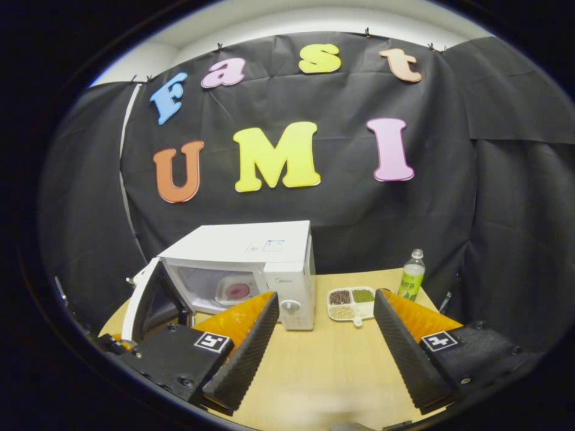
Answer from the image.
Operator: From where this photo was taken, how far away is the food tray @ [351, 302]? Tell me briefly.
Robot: Depth: 50.5 centimeters.
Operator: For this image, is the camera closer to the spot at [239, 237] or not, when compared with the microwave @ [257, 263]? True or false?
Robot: False.
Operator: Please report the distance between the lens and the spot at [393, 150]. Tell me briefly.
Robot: Depth: 62.0 centimeters.
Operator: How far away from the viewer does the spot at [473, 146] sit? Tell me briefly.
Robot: Estimated at 47.9 centimeters.
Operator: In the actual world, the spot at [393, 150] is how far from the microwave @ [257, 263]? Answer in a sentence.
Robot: I'd say 66.5 centimeters.
